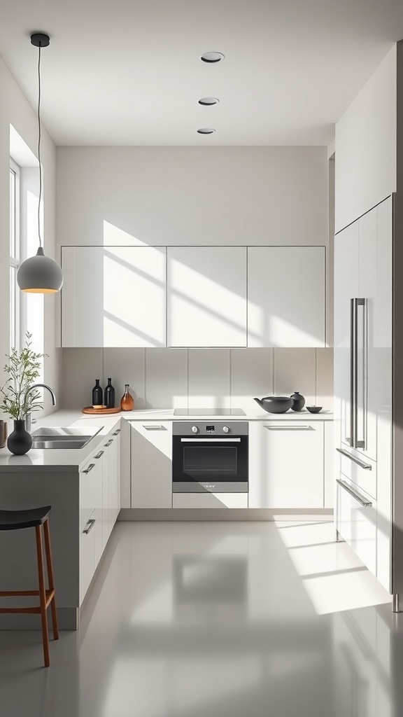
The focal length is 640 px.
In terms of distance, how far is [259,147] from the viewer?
18.3 feet

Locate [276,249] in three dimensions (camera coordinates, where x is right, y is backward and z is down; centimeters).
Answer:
(64, -549, -93)

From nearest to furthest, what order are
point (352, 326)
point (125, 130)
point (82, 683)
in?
point (82, 683), point (352, 326), point (125, 130)

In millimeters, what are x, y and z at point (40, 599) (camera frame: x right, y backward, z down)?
(-744, -2961, 1108)

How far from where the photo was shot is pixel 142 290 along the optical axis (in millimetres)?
5477

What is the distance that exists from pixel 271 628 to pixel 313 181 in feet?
12.3

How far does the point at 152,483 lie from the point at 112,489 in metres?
0.61

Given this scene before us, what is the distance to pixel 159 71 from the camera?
13.2 feet

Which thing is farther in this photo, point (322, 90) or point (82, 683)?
point (322, 90)

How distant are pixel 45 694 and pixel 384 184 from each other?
10.2 feet

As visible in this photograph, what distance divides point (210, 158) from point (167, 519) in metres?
3.11

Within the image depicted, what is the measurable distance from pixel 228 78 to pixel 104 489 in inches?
109

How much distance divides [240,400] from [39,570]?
318 centimetres

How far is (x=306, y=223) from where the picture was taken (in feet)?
18.3

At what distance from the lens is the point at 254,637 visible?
323 cm

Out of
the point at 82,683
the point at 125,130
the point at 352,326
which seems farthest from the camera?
the point at 125,130

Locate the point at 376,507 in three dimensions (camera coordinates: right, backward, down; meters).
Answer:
(1.02, -3.74, 0.87)

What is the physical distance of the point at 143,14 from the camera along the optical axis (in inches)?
130

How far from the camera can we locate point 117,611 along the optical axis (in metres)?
3.56

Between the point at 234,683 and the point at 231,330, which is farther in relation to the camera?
the point at 231,330

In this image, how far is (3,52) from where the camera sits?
378cm

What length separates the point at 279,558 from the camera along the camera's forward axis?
14.5 ft

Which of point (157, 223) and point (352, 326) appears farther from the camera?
point (157, 223)
